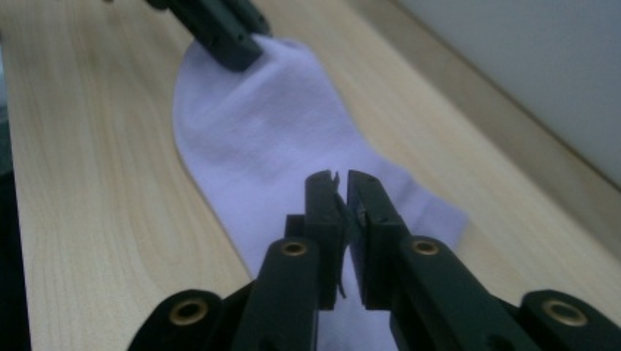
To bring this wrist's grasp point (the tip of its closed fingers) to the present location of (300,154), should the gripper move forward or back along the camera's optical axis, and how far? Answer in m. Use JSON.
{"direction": "forward", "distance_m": 0.055}

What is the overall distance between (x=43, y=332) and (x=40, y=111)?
13.2cm

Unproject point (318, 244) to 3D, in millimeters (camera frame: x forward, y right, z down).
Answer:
(75, 2, 16)

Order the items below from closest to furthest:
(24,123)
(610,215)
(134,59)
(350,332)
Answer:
(350,332) < (610,215) < (24,123) < (134,59)

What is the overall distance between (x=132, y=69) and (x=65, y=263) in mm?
128

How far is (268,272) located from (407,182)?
11.5 centimetres

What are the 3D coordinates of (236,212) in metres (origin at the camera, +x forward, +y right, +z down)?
(0.155, -0.035, 0.018)

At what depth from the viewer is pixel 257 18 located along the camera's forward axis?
5.95 inches

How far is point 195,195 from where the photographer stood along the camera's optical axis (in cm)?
16.4

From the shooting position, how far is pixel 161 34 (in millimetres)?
226

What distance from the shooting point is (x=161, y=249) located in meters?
0.151

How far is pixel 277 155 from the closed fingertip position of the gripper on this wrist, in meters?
0.062

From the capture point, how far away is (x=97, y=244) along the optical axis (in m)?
0.153

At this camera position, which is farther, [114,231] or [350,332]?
[114,231]

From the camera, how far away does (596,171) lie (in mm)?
160

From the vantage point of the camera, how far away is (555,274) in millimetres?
137

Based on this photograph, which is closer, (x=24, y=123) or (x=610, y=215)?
(x=610, y=215)

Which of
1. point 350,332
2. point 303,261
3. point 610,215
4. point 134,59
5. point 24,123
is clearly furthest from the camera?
point 134,59

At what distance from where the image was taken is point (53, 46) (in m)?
0.222

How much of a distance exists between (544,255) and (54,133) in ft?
0.870

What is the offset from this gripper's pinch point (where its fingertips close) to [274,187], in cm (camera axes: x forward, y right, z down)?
(4.8, -2.6, -0.2)

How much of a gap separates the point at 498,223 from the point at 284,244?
123 mm

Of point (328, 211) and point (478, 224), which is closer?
point (328, 211)

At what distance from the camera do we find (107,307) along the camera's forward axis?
0.138 meters

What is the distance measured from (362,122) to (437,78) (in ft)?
0.191

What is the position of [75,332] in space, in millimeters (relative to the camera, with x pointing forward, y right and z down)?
(134, -99, 66)

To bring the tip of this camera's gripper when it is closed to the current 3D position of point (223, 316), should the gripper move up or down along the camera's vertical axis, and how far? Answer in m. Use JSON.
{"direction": "down", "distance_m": 0.017}
